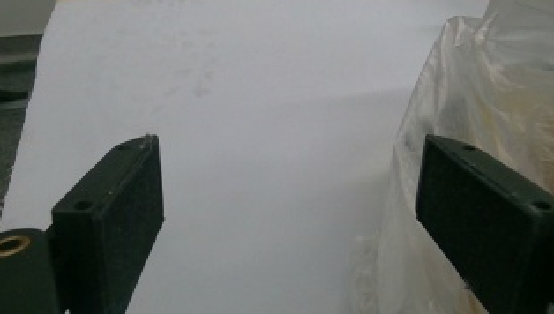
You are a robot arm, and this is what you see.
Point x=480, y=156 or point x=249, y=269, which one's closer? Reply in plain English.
Of point x=249, y=269 and point x=480, y=156, the one in front from the camera's view is point x=480, y=156.
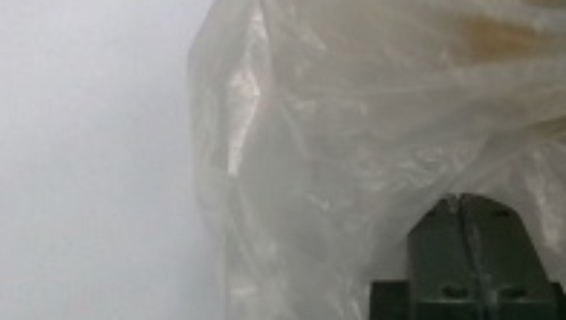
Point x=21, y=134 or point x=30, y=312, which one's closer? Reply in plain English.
Of point x=30, y=312 and point x=21, y=134, the one in front from the camera's view is point x=30, y=312.
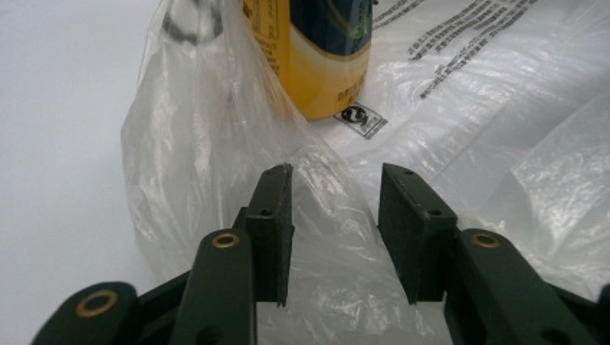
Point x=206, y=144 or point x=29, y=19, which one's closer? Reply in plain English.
Of point x=29, y=19 and point x=206, y=144, the one in front from the camera's view is point x=206, y=144.
